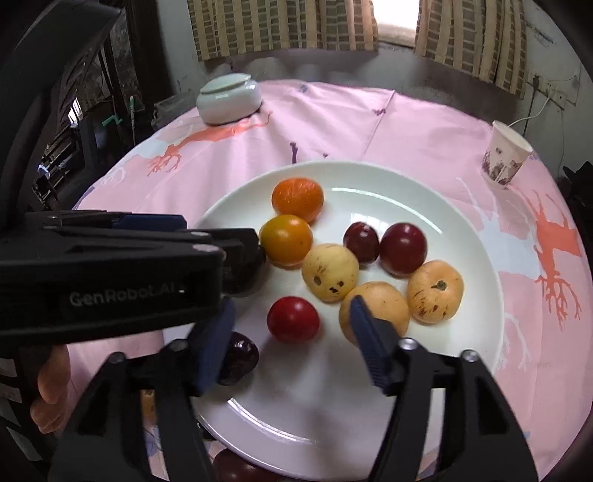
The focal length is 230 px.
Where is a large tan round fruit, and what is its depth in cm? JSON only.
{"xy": [330, 266], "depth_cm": 14.0}
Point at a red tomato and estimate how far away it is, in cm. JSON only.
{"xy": [293, 320], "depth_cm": 12.8}
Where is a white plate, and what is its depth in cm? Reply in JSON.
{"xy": [310, 415], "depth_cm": 11.4}
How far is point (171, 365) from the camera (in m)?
0.062
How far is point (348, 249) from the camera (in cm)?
16.3
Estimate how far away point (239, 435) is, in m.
0.093
